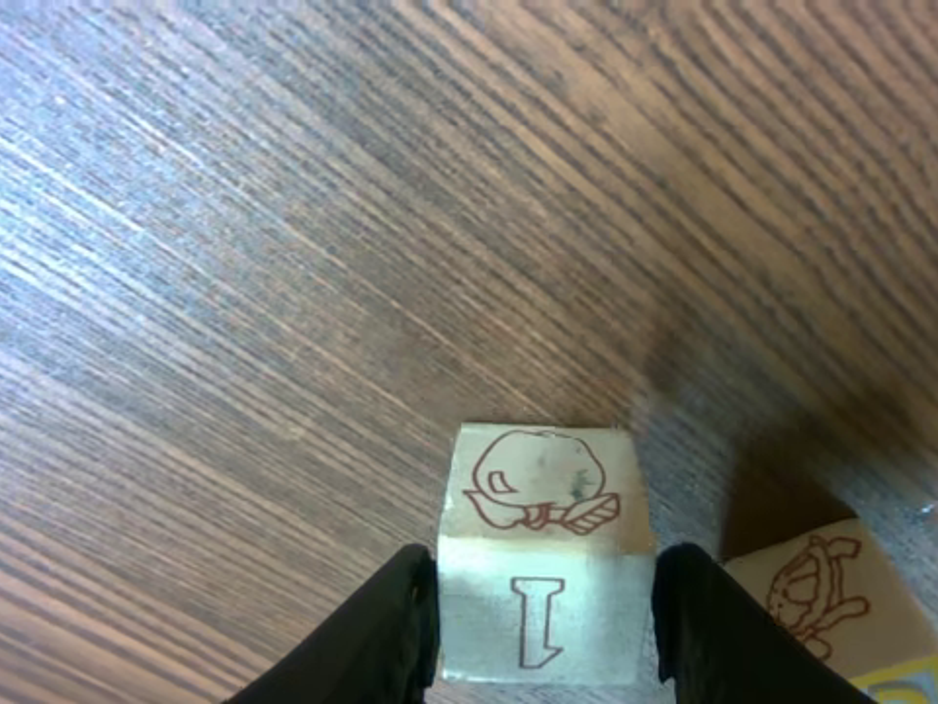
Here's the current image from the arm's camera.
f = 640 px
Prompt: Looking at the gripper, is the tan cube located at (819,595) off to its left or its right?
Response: Right.

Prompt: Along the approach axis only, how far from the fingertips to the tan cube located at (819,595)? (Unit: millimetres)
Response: 10 mm.

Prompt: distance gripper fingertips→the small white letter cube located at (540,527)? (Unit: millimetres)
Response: 11 mm.

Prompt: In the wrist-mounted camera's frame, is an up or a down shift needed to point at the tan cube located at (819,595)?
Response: Down.

